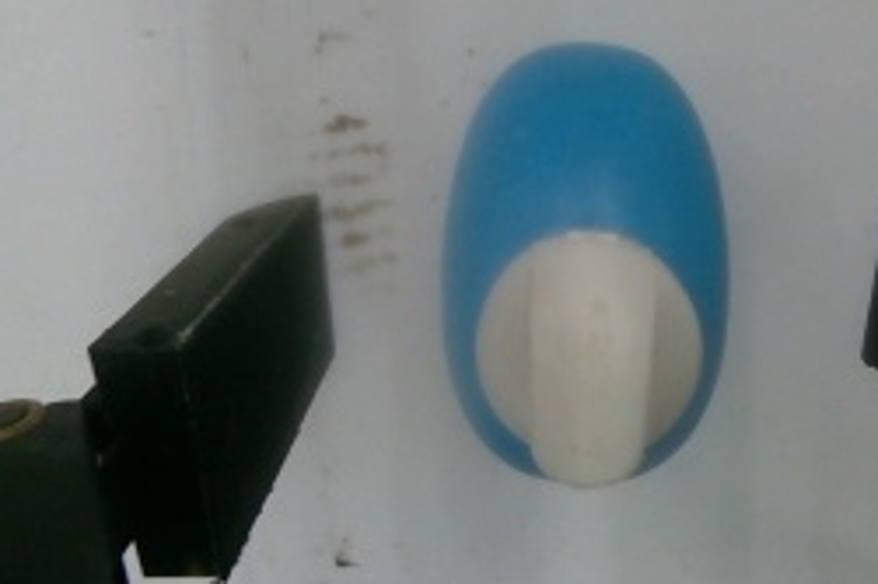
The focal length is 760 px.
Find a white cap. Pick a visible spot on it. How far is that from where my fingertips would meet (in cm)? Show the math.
Where the fingertips would meet: at (590, 267), depth ≈ 11.4 cm
White cap: at (589, 326), depth ≈ 10.1 cm
Forward = object depth - fingertip depth = 10.1 - 11.4 = -1.3 cm
Right of the fingertips ≈ -0.1 cm
Down from the fingertips ≈ 0.7 cm
Total distance = √(forward² + right² + down²) = √((-1.3)² + (-0.1)² + 0.7²) = 1.5 cm
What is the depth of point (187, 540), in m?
0.074
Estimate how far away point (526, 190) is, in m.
0.124
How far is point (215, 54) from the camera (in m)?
0.294
